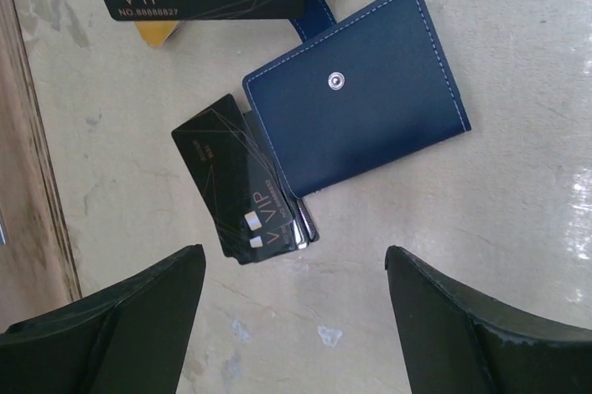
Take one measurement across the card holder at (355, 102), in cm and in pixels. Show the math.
True size ≈ 10.3 cm
Edge pixels: (261, 129), (444, 55)
Apparent size = √((444 - 261)² + (129 - 55)²) = 197 px
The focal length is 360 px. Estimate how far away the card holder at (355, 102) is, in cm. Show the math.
Depth = focal length · true size / apparent size = 360 · 10.3 / 197 = 18.8 cm
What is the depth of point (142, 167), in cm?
26.3
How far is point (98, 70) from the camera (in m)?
0.26
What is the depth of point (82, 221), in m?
0.30
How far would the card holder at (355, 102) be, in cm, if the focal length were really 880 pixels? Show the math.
Depth = focal length · true size / apparent size = 880 · 10.3 / 197 = 46.0 cm
